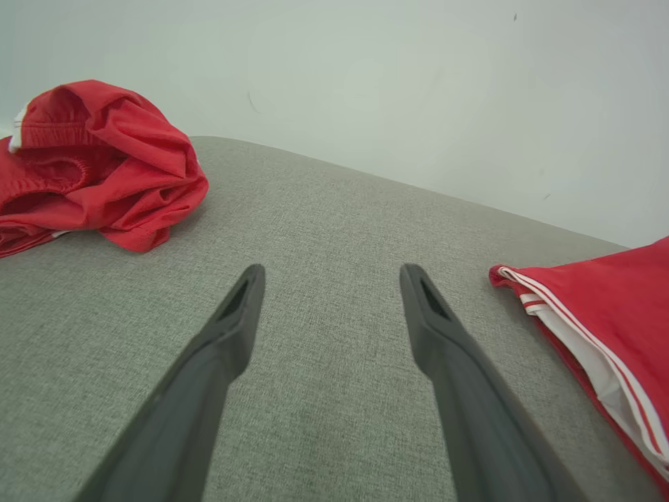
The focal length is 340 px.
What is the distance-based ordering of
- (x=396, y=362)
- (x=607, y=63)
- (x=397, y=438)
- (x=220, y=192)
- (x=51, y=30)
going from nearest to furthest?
(x=397, y=438)
(x=396, y=362)
(x=220, y=192)
(x=607, y=63)
(x=51, y=30)

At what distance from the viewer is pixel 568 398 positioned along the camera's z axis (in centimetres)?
20.9

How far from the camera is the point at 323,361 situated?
0.649ft

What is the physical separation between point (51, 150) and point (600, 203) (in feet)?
2.461

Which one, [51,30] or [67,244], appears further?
[51,30]

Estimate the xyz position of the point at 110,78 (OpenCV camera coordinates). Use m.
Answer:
(-0.418, -0.321, 0.603)

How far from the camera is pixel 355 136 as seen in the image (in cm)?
59.0

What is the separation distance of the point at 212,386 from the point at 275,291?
158 mm

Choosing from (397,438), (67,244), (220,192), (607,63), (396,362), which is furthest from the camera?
(607,63)

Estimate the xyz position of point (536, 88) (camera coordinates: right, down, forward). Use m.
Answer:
(0.308, -0.248, 0.516)

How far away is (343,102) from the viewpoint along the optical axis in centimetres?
56.5

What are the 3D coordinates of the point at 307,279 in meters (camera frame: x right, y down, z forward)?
(-0.020, 0.020, 0.243)

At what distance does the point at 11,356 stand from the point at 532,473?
23.3 cm

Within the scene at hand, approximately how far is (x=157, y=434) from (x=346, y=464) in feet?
0.435

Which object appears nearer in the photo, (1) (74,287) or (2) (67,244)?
(1) (74,287)

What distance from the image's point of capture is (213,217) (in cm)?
28.1

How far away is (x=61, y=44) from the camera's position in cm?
58.5

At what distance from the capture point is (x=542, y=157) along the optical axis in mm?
565

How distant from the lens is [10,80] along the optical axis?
633 millimetres

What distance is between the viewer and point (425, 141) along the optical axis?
0.578m

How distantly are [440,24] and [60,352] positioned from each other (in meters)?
0.586

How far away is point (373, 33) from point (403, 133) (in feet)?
0.522

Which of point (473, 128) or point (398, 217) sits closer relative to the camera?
point (398, 217)
